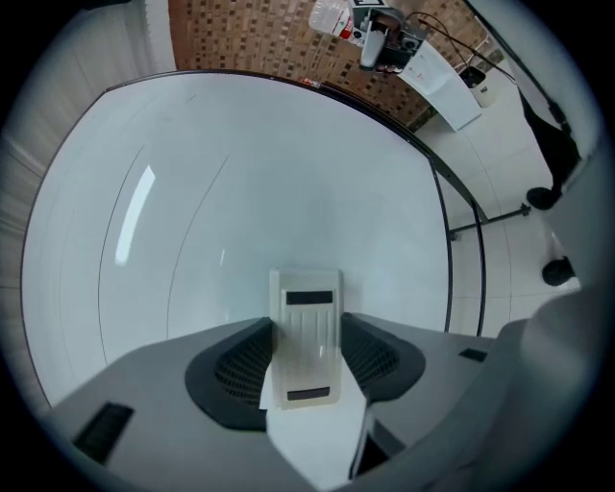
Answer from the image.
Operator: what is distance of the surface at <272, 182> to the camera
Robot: approximately 0.145m
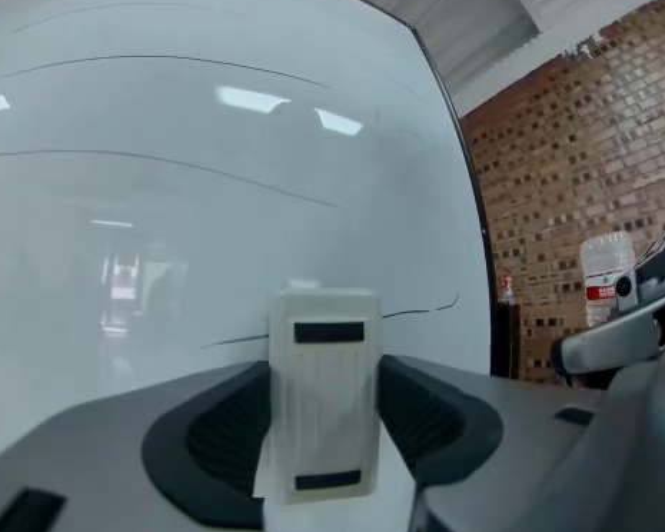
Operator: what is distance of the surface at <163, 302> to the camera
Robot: approximately 0.101m
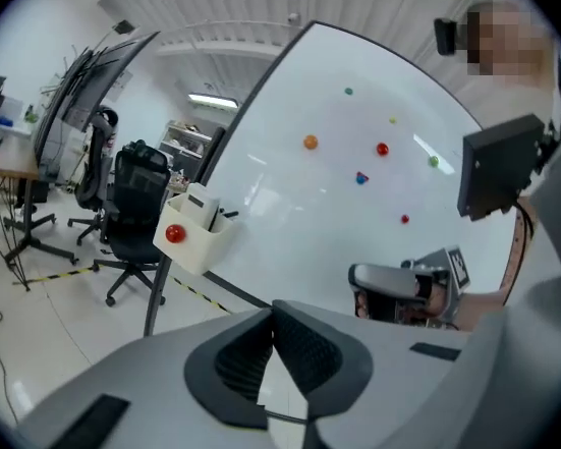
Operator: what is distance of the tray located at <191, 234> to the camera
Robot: approximately 0.266m
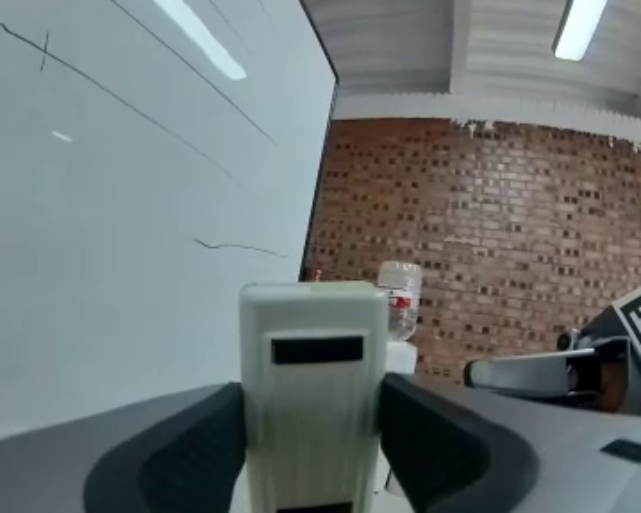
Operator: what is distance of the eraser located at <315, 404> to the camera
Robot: approximately 0.090m
